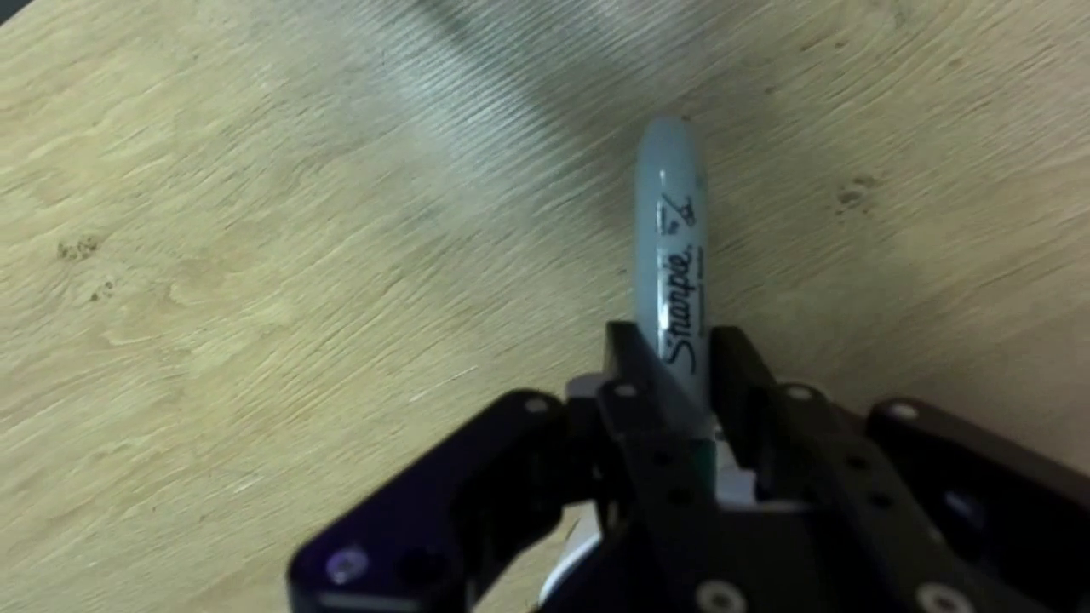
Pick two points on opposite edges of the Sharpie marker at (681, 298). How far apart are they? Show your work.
Actual size ≈ 1.8 cm
Opposite edges: (636, 300), (706, 298)
Apparent size = √((706 − 636)² + (300 − 298)²) = 70 px
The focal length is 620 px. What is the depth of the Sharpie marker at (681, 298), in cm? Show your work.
Distance from the camera = focal length × actual size / apparent size = 620 × 1.8 / 70 = 15.9 cm
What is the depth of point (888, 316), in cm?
30.0
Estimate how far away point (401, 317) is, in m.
0.331
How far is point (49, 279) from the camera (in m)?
0.353
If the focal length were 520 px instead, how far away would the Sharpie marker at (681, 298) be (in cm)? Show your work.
Distance from the camera = focal length × actual size / apparent size = 520 × 1.8 / 70 = 13.4 cm
